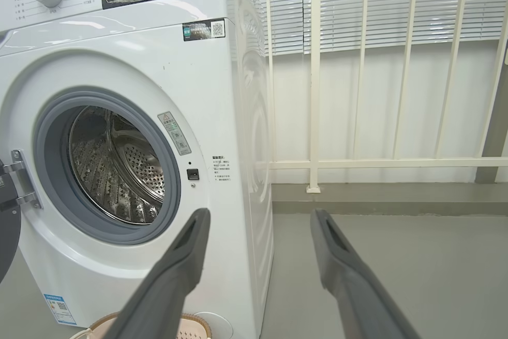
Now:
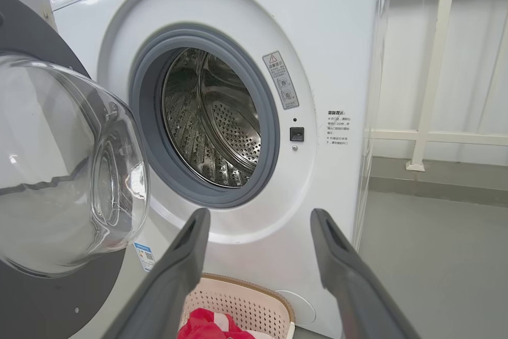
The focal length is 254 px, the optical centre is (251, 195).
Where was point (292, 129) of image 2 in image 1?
[188, 170]
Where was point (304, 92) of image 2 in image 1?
[193, 142]
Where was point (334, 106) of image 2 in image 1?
[216, 153]
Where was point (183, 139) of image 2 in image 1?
[95, 182]
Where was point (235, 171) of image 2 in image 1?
[151, 208]
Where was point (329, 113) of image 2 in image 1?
[213, 157]
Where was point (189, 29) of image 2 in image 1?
[90, 91]
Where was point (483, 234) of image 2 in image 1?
[367, 238]
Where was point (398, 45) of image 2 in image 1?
[287, 93]
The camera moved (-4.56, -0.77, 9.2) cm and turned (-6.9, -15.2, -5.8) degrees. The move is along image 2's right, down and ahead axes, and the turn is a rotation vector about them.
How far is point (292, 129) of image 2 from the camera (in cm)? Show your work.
Same point in image 1: (188, 170)
Lens distortion: small
Without the rotation = (188, 170) rotated by (6.9, 15.2, 5.8) degrees = (260, 137)
Parallax in x = 260 - 292 = -32 px
Pixels from centre = 260 - 251 = 9 px
Depth = (focal length * move right - pixels from centre * move ahead) / parallax = (254 * (-4.56) - 9 * 9.2) / (-32) = (-1158.24 - 82.8) / (-32) = -1241.04 / (-32) = 38.8 cm
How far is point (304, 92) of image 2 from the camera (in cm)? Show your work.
Same point in image 1: (193, 142)
Lens distortion: small
Without the rotation = (193, 142) rotated by (6.9, 15.2, 5.8) degrees = (268, 108)
Parallax in x = 268 - 304 = -36 px
Pixels from centre = 268 - 251 = 17 px
Depth = (focal length * move right - pixels from centre * move ahead) / parallax = (254 * (-4.56) - 17 * 9.2) / (-36) = (-1158.24 - 156.4) / (-36) = -1314.64 / (-36) = 36.5 cm
